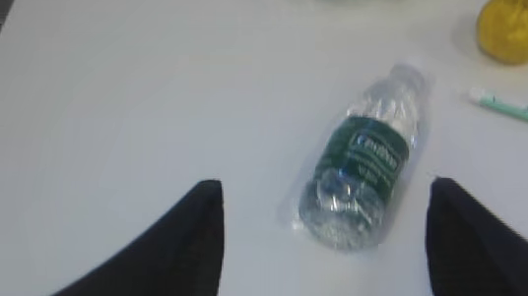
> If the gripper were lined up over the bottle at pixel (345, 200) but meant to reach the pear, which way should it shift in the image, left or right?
right
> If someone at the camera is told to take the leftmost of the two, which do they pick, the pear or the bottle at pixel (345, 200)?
the bottle
